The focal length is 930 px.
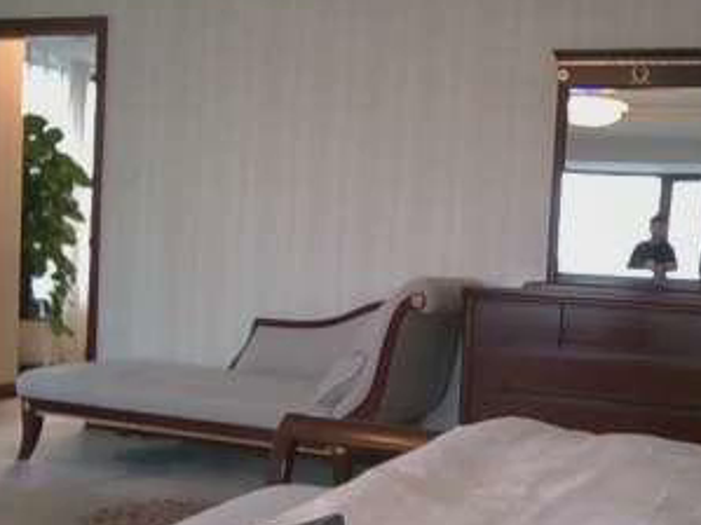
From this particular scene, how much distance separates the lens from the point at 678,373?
3111 millimetres

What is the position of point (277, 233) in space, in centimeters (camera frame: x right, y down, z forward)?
(-31.5, -12.7, 430.2)

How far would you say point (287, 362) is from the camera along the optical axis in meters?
4.13

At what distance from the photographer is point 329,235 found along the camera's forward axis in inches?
165.22

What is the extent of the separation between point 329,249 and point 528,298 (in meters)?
1.13

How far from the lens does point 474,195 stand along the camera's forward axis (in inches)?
154.05

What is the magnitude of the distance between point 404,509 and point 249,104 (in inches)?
130.86

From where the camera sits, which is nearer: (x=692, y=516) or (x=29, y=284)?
(x=692, y=516)

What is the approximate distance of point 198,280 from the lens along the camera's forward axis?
14.658 ft

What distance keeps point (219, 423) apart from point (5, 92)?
2.44m

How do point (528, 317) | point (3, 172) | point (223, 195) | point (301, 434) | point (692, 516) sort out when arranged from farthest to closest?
1. point (3, 172)
2. point (223, 195)
3. point (528, 317)
4. point (301, 434)
5. point (692, 516)

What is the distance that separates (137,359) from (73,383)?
574mm

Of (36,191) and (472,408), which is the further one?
(36,191)

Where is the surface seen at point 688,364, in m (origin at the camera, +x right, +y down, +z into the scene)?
(1.179, 0.356, 3.100)

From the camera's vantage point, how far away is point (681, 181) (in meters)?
3.52

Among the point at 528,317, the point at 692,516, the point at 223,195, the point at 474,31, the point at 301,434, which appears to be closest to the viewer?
the point at 692,516

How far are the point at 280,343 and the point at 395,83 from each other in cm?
124.2

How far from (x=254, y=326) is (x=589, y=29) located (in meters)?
1.95

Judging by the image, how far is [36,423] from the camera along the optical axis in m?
4.04

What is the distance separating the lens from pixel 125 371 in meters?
4.17

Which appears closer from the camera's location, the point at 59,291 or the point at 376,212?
the point at 376,212

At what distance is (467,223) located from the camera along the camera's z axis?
3.93 metres

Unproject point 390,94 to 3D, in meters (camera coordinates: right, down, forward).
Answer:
(0.181, -0.721, 4.078)
